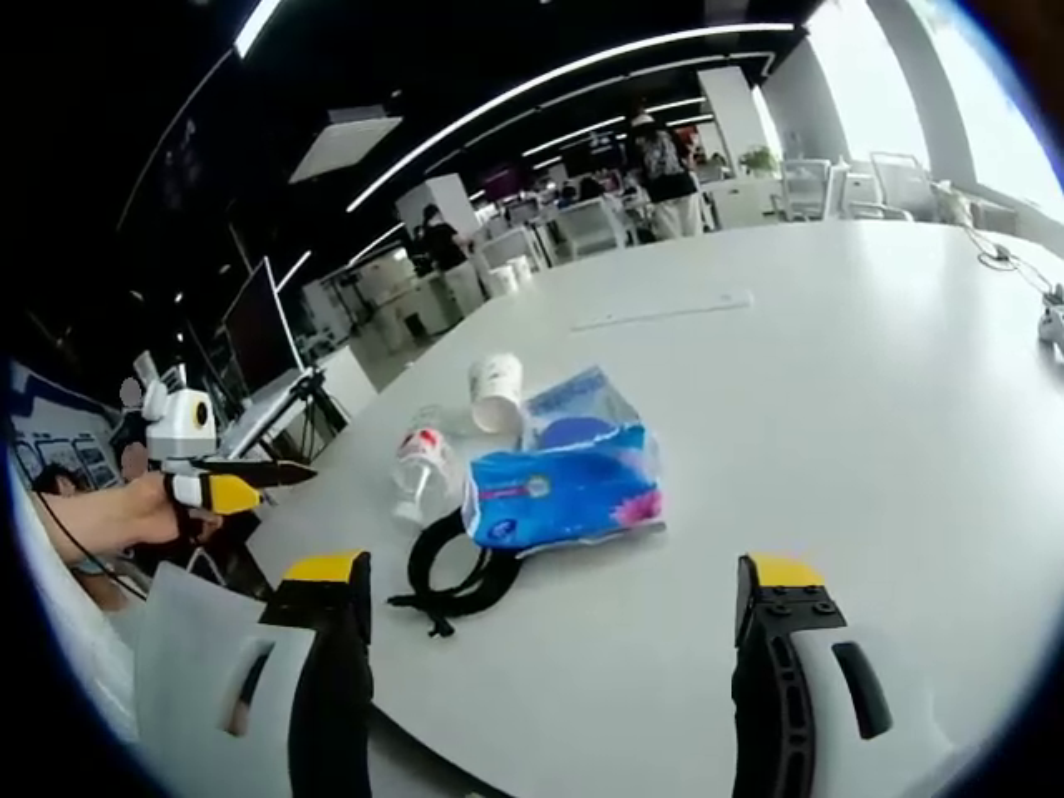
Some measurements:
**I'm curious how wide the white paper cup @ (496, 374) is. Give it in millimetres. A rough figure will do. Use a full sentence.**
The white paper cup @ (496, 374) is roughly 56 mm across.

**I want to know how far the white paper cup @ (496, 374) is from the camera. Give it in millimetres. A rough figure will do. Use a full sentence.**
In camera coordinates, the white paper cup @ (496, 374) has a depth of 401 mm.

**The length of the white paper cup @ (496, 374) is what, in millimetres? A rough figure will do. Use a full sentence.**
The real-world length of the white paper cup @ (496, 374) comes to approximately 94 mm.

